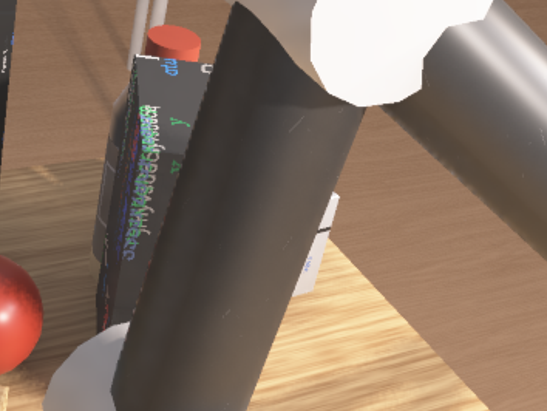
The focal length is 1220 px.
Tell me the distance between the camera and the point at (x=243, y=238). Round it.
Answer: Roughly 0.43 m.
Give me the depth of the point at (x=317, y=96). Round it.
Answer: Maybe 0.40 m.
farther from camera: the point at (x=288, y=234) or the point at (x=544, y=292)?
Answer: That would be the point at (x=544, y=292).
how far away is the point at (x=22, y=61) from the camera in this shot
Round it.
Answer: I'd say 2.86 m.
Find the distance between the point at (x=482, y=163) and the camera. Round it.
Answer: Close to 0.43 m.
